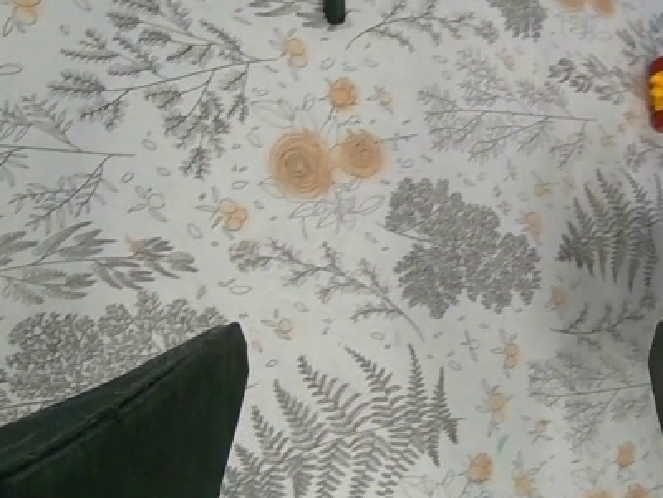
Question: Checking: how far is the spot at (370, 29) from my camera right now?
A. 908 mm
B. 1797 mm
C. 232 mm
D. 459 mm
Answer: D

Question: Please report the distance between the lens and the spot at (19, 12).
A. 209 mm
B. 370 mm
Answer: B

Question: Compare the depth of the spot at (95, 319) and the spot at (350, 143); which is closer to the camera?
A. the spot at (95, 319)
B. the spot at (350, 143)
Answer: A

